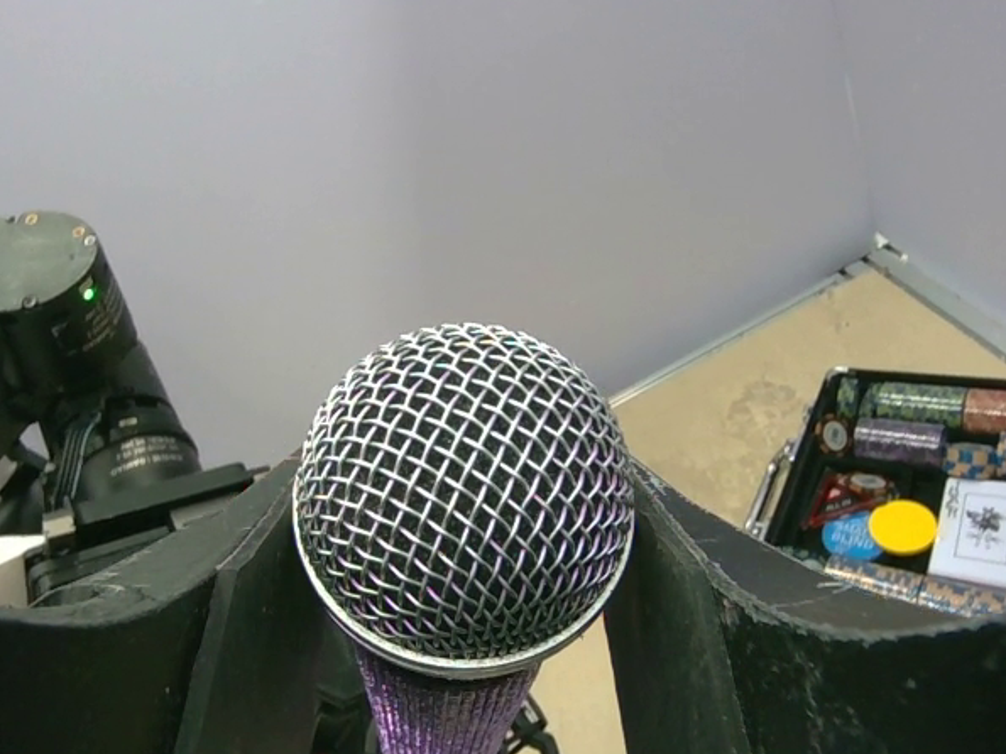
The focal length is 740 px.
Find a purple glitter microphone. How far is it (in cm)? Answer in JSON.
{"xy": [462, 475], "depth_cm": 9.0}
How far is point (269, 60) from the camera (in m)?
0.659
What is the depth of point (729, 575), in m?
0.080
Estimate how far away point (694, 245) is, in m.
0.853
